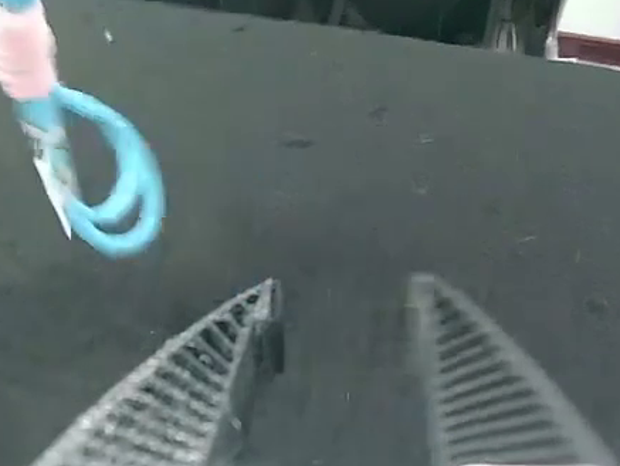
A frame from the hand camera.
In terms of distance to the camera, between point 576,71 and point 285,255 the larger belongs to point 576,71.
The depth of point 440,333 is 11.4 centimeters.
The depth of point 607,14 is 94.7 centimeters.
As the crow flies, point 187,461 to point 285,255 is 20.1 centimeters.
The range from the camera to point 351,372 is 25.3 centimeters.
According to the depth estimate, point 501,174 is 32.0 centimeters from the camera.
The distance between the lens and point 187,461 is 9.0 centimeters.
